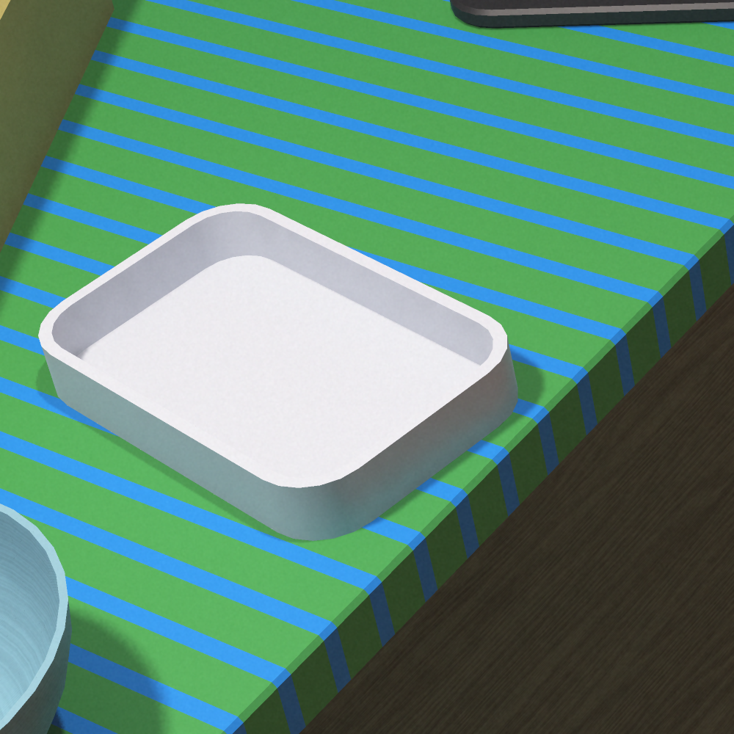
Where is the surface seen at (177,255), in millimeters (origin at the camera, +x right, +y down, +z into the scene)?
(-79, -46, 1188)

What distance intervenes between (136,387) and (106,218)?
0.13m

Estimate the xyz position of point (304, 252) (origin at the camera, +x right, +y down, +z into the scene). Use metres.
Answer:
(-0.026, -0.047, 1.171)

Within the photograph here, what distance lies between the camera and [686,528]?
1987 millimetres

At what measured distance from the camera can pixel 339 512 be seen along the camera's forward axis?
1.04 m

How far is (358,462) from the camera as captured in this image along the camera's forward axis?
3.418 ft

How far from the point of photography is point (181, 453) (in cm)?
108.7

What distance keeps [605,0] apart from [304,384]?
11.02 inches

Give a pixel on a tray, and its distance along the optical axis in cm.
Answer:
(280,369), 113.4 cm

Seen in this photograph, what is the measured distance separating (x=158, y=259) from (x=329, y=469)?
15.1 centimetres

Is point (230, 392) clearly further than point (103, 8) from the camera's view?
No

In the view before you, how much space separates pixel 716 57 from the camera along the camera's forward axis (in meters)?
1.26

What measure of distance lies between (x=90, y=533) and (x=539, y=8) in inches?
14.49

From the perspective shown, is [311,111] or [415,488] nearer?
[415,488]

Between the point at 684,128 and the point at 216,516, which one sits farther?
the point at 684,128

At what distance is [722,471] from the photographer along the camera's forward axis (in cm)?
202.7

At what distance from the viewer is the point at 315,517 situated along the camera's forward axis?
104.5 cm

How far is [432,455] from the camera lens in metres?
1.06
